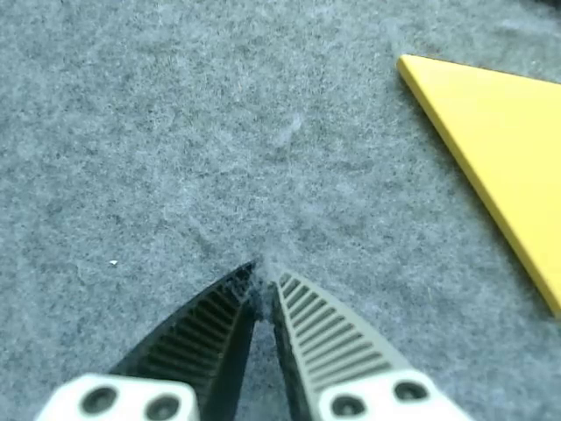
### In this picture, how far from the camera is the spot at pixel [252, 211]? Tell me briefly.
Maybe 14.1 cm.

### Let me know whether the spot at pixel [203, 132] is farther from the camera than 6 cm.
Yes

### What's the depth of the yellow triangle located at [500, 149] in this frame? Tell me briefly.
Depth: 12.0 cm.

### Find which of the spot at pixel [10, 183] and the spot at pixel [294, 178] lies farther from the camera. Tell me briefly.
The spot at pixel [10, 183] is more distant.

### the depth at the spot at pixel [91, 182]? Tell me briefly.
Its depth is about 15.6 cm.

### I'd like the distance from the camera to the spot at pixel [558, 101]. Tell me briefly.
It's 12.0 cm away.

